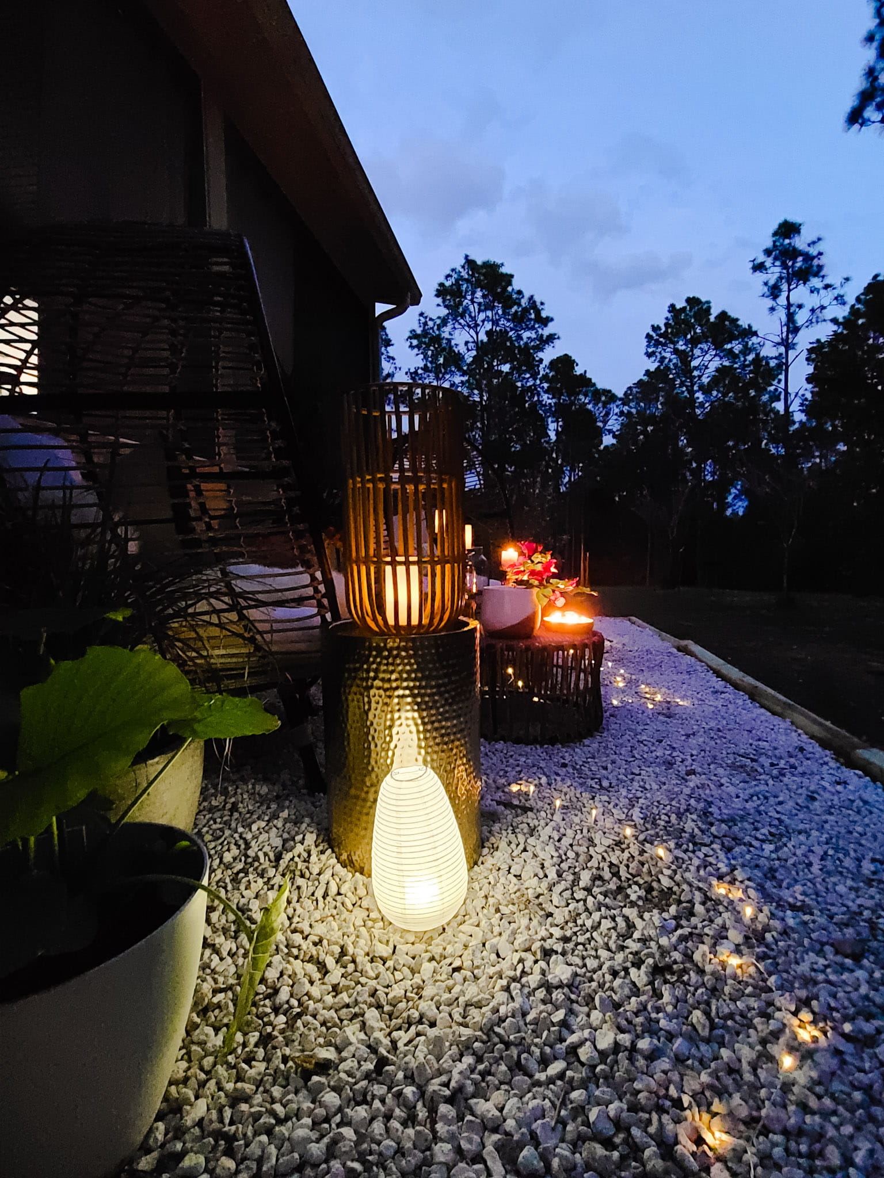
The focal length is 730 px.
the point at column 708, row 957 depth (m): 1.28
shallower of the grey planter pot located at column 165, row 791 and the bamboo slat lantern located at column 404, row 508: grey planter pot
the point at column 391, row 429 distance from lens (m): 1.51
Distance (the point at column 708, row 957, the bamboo slat lantern located at column 404, row 508) (m): 1.01
the ribbed paper lantern located at column 416, row 851 camera range (m): 1.30
the hammered metal planter located at column 399, row 726 z distance from camera (m): 1.43
camera-to-point at column 399, row 482 distance (m): 1.55
the point at column 452, row 557 z-depth (m): 1.52
